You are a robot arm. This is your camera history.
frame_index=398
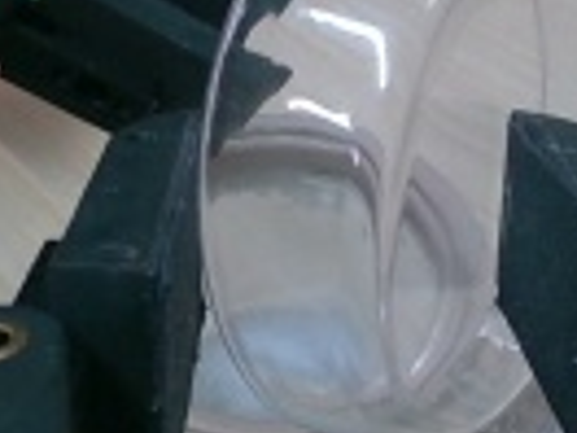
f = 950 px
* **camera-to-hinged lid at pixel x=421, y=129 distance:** 3.8 inches
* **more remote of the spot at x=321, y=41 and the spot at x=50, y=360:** the spot at x=321, y=41
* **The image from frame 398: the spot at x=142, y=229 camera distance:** 3.0 inches
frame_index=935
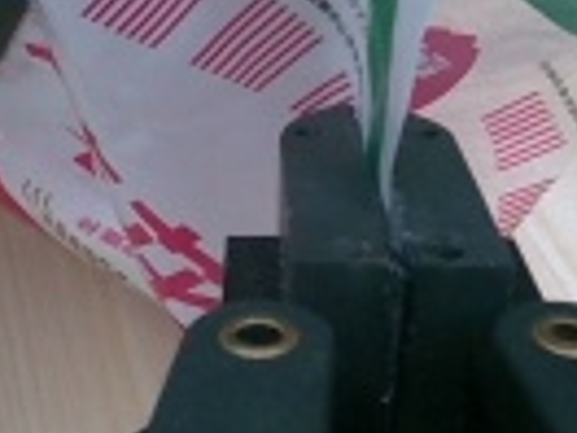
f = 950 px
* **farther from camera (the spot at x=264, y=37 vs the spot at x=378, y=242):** the spot at x=264, y=37
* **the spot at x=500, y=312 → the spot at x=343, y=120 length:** 1.9 inches
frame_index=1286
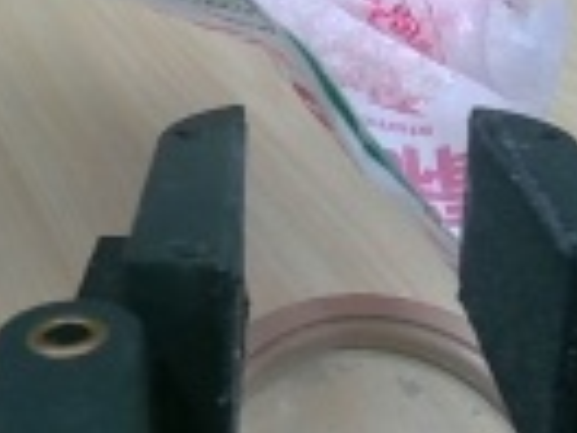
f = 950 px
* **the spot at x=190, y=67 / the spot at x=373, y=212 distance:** 4.0 inches
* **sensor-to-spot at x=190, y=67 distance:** 15.1 inches
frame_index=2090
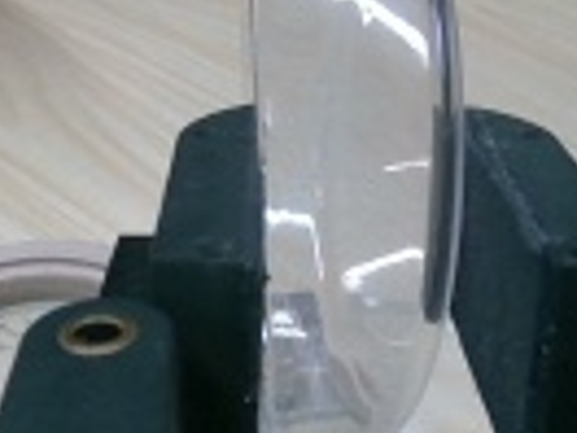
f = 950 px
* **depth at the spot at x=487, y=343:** 3.6 inches
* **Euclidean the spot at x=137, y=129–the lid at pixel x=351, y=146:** 11.0 inches
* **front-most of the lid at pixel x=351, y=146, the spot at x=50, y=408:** the spot at x=50, y=408
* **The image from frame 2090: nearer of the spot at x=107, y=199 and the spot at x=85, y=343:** the spot at x=85, y=343
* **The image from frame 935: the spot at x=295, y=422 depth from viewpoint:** 2.5 inches
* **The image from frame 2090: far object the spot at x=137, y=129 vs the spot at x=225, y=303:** the spot at x=137, y=129
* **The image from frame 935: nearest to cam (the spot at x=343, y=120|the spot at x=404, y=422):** the spot at x=404, y=422
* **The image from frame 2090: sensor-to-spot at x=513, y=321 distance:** 3.3 inches
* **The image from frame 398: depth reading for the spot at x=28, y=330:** 2.7 inches
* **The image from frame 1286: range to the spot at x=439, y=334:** 7.7 inches
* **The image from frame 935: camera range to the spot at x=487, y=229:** 3.4 inches
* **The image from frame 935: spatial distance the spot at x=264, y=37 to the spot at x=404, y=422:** 2.0 inches
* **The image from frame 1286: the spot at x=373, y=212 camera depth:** 13.4 inches
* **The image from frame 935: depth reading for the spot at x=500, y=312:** 3.1 inches
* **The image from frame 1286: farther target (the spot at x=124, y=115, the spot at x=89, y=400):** the spot at x=124, y=115
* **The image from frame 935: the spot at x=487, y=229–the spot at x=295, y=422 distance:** 1.2 inches
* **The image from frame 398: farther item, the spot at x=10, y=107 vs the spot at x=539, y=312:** the spot at x=10, y=107
